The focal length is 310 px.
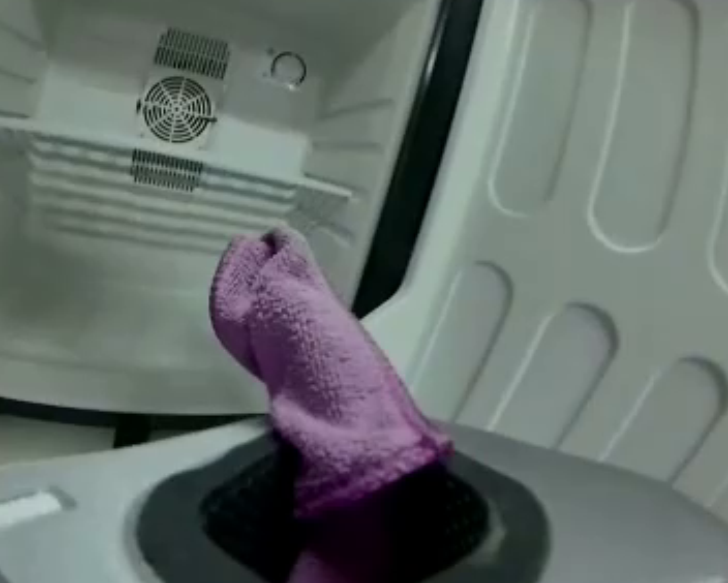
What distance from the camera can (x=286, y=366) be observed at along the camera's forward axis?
88mm

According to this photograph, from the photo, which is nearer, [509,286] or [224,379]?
[509,286]

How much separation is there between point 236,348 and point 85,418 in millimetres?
235

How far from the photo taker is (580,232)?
138mm

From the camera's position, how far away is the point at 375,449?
0.07 metres

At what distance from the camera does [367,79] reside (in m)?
0.26

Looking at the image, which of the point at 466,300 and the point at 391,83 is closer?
the point at 466,300

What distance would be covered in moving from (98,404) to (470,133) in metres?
0.34

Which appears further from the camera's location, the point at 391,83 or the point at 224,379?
the point at 224,379

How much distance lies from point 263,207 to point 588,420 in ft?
1.30

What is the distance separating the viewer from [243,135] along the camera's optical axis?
336mm

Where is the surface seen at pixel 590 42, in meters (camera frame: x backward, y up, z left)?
(-0.118, 0.133, -0.127)

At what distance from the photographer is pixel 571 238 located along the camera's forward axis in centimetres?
14.1

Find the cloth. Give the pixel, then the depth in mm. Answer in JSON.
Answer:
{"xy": [309, 381], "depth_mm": 84}

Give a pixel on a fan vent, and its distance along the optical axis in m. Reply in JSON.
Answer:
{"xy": [176, 112], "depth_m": 0.286}

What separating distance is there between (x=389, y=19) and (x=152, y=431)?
43.3 cm

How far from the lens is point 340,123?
302 mm

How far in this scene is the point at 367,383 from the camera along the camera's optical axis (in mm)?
83

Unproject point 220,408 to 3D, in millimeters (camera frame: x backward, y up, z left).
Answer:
(-260, -108, 128)
